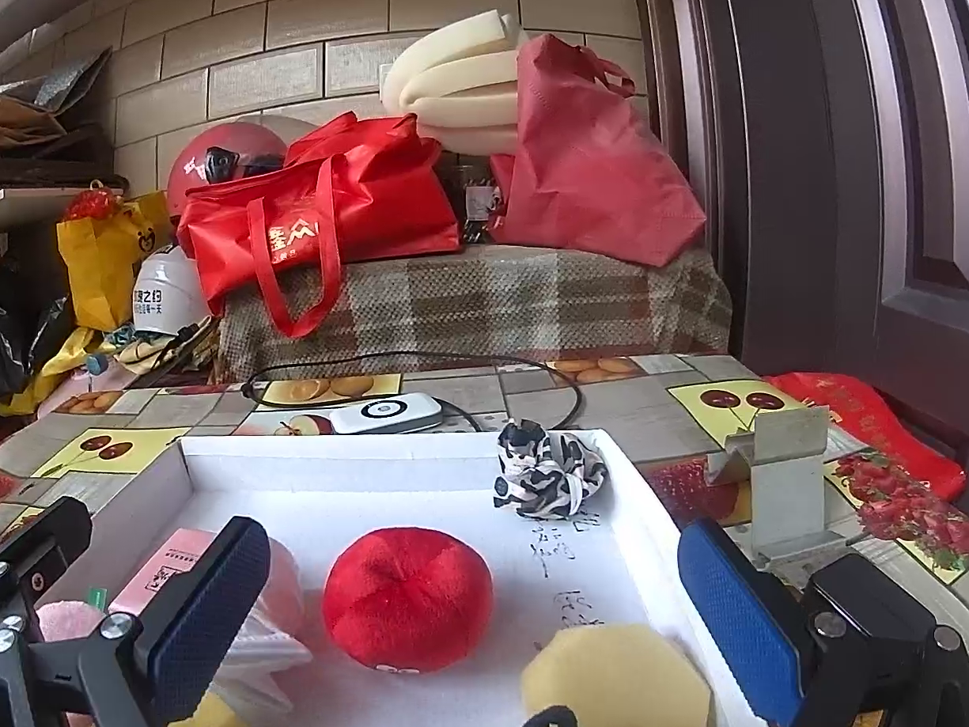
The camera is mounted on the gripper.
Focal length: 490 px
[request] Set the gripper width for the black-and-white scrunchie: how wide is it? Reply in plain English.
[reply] The black-and-white scrunchie is approximately 5.7cm in width.
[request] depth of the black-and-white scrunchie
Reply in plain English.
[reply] The distance between the lens and the black-and-white scrunchie is 25.4cm.
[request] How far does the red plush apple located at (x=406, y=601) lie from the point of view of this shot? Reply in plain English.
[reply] The red plush apple located at (x=406, y=601) is at a depth of 16.3cm.
